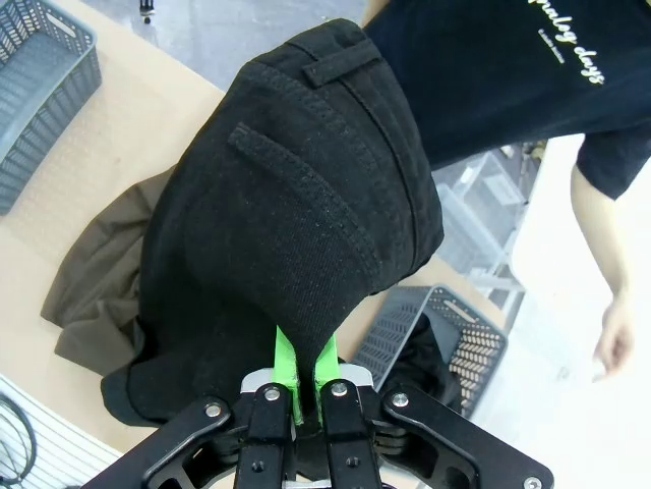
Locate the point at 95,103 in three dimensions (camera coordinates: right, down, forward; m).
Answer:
(-0.366, -0.240, 0.476)

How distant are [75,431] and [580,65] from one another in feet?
3.325

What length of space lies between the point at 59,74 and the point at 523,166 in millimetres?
2357

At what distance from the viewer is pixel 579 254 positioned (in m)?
0.919

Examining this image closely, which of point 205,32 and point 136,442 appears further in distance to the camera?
point 205,32

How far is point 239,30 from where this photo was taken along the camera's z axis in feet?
4.619

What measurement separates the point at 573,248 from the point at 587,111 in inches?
27.50

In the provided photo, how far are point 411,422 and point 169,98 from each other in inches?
23.14

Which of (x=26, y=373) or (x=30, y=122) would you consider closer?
(x=30, y=122)

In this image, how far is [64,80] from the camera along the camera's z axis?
35.8 cm

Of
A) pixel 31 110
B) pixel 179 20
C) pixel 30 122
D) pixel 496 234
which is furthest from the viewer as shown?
pixel 496 234

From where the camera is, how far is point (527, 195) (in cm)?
206.8

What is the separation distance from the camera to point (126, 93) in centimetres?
49.5

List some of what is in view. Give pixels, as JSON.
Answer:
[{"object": "black garment", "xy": [306, 204]}]

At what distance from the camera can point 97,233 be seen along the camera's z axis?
47.3 cm

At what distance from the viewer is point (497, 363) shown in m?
0.602

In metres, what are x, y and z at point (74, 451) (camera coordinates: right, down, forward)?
(-0.523, 0.413, 0.566)

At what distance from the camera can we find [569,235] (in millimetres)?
896
